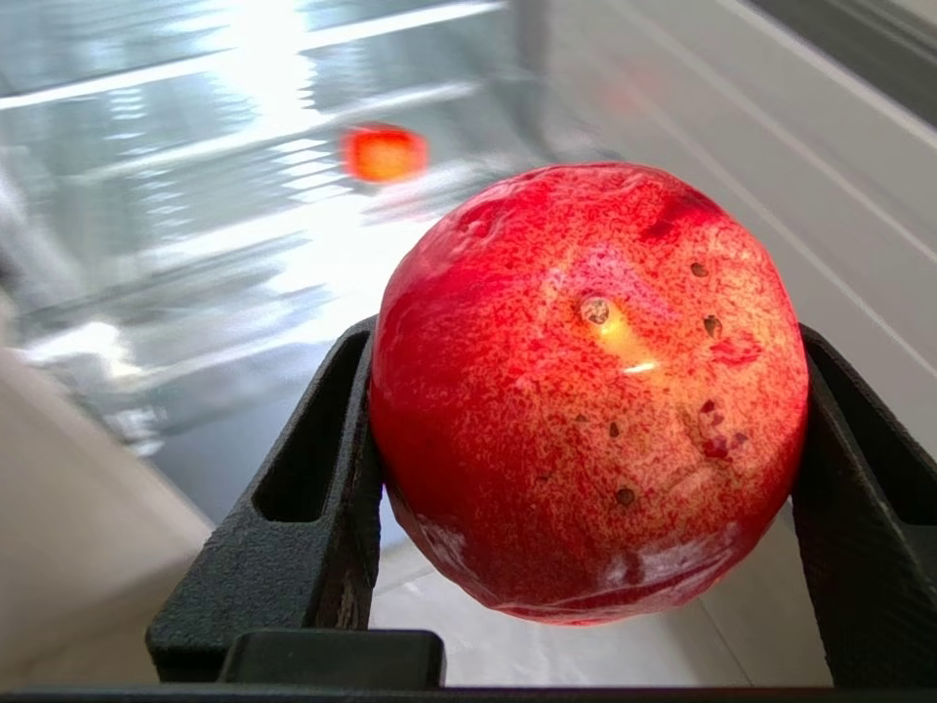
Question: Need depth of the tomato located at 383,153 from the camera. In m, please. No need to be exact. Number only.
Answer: 0.72

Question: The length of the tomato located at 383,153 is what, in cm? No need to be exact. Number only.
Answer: 10

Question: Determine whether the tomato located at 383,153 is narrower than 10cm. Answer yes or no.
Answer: yes

